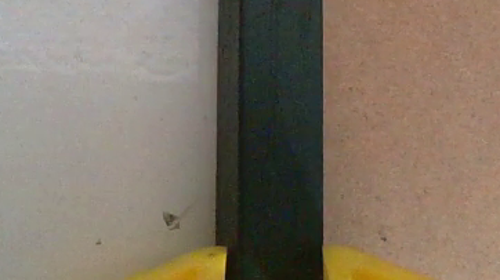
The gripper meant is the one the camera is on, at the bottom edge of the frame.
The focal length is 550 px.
Prompt: to point at the black bar at 270,180 how must the gripper move in left right and up down
Report lengths in m. A rough figure will do.
Response: 0.00 metres left, 0.02 metres up.

